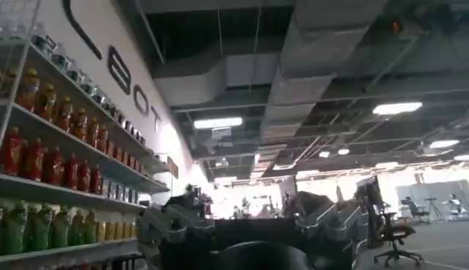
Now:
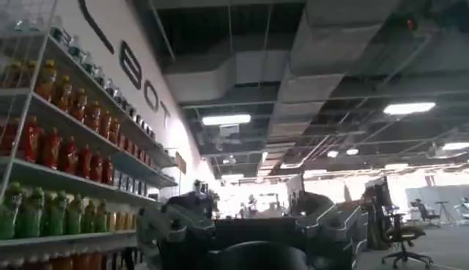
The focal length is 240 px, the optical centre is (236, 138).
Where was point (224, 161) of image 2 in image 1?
[217, 164]
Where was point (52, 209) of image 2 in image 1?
[37, 222]
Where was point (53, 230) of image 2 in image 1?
[38, 244]
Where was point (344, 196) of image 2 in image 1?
[337, 196]
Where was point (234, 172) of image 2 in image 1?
[227, 174]
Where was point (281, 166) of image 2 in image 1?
[274, 168]
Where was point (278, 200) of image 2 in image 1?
[271, 202]
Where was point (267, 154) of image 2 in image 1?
[259, 156]
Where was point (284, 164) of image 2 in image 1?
[277, 166]
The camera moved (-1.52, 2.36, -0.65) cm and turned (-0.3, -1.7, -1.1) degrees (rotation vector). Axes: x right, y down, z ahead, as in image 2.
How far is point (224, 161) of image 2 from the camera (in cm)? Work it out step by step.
In image 1: (217, 164)
Lens distortion: small
Corrected for the turn = (217, 164) rotated by (0.3, 1.7, 1.1) degrees = (224, 162)
Shift in y = 162 − 161 = 1 px, too small to triangulate
Depth ≈ 467.6 cm
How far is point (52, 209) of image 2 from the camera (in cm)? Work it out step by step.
In image 1: (37, 222)
Lens distortion: small
Corrected for the turn = (37, 222) rotated by (0.3, 1.7, 1.1) degrees = (48, 215)
Shift in y = 215 − 209 = 6 px, too small to triangulate
Depth ≈ 96.9 cm
